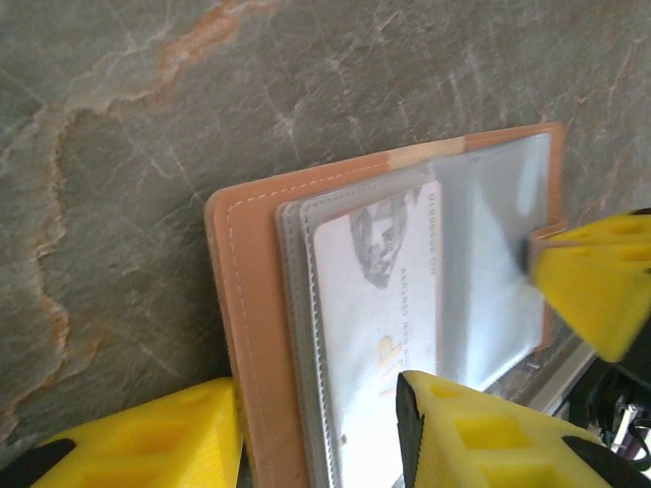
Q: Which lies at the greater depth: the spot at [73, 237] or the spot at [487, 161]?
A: the spot at [487, 161]
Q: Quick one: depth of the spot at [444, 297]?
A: 5.0 inches
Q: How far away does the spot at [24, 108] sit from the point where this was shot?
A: 2.5 inches
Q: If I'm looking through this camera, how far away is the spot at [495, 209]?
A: 5.5 inches
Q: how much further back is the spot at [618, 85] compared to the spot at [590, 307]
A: 3.6 inches
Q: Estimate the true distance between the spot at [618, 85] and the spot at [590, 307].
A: 6.5 inches
